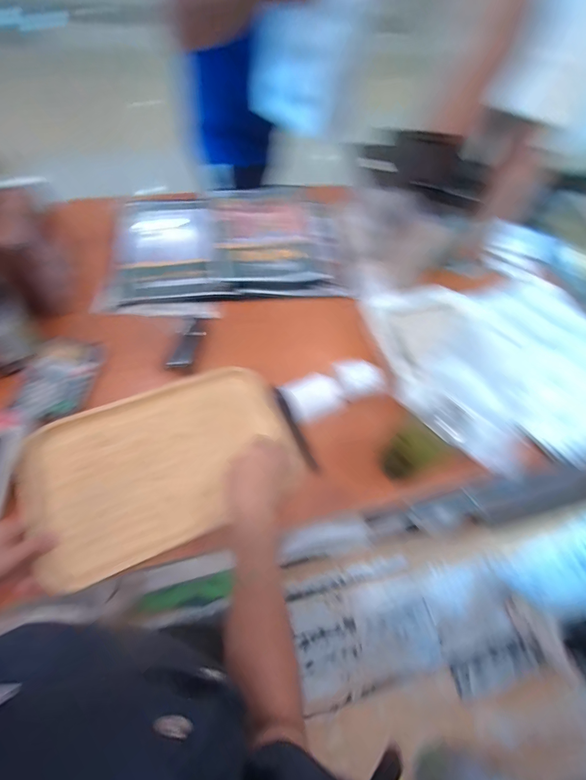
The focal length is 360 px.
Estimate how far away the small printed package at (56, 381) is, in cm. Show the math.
Edge pixels: (74, 341), (38, 425)
Physical size ≈ 14.2 cm
Size in pixels = √((74 − 38)² + (425 − 341)²) = 91 px
Depth = focal length × physical size ÷ size in pixels = 360 × 14.2 ÷ 91 = 56.2 cm
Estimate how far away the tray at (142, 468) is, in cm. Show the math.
Edge pixels: (23, 522), (282, 413)
Physical size ≈ 40.5 cm
Size in pixels = √((282 − 23)² + (522 − 413)²) = 281 px
Depth = focal length × physical size ÷ size in pixels = 360 × 40.5 ÷ 281 = 51.9 cm
